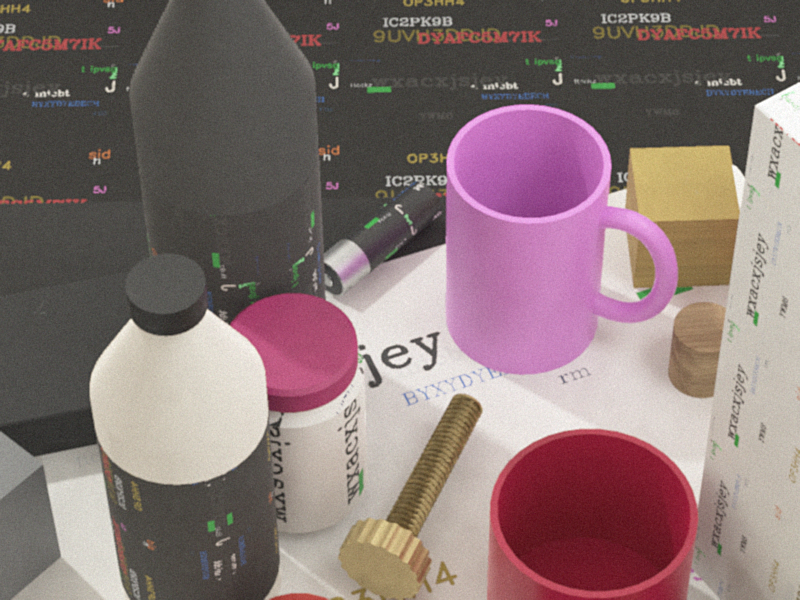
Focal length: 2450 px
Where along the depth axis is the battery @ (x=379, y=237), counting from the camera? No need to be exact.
117 centimetres or so.
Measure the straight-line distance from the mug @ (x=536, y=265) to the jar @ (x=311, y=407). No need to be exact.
Around 13 centimetres.
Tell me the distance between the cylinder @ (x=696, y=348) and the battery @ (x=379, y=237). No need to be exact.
About 17 centimetres apart.
